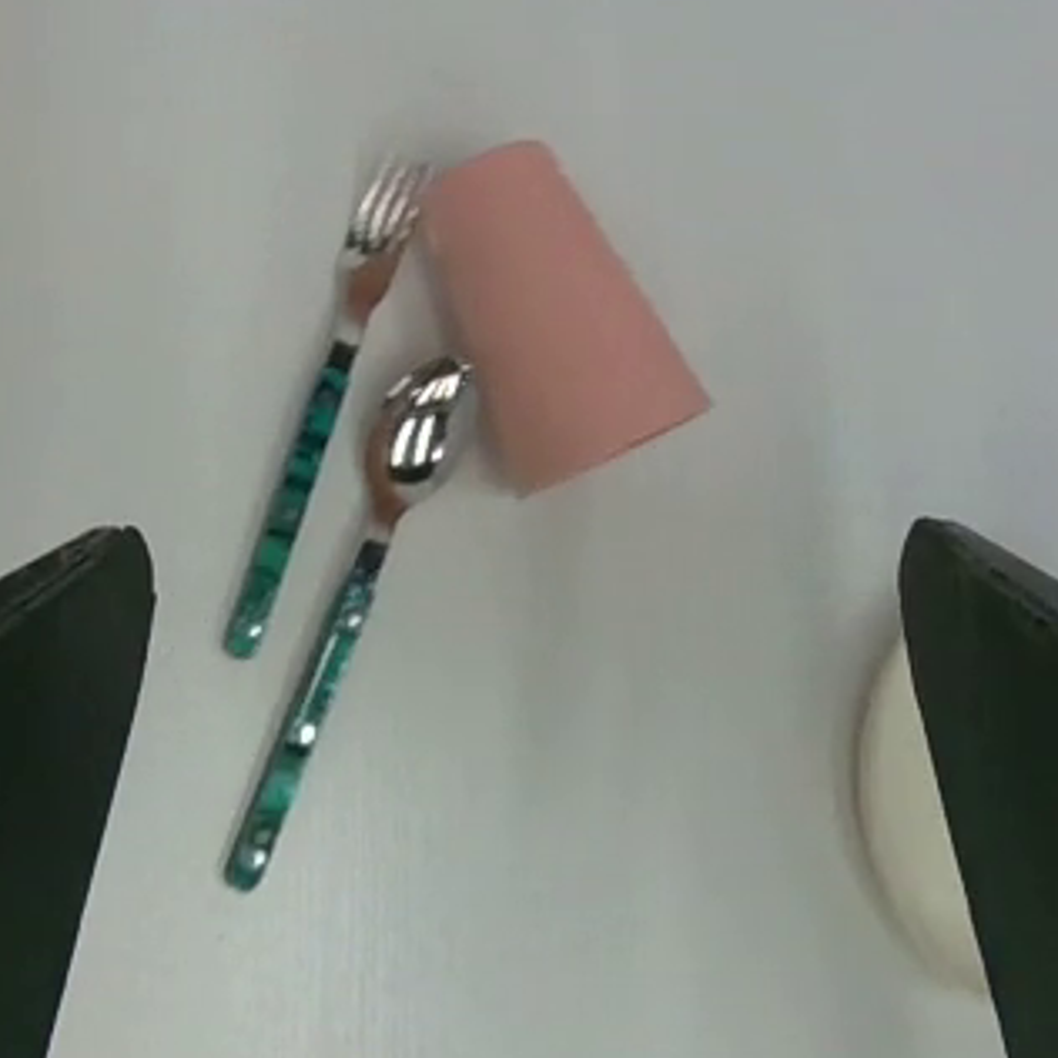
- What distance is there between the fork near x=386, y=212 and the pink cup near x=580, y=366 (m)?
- 0.115 m
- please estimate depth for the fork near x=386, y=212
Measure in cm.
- 54.8 cm
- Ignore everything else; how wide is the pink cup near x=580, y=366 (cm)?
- 7.1 cm
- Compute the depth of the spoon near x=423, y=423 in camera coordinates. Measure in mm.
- 523 mm
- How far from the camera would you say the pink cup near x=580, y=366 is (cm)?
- 49.5 cm
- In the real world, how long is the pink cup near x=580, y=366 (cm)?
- 13.1 cm
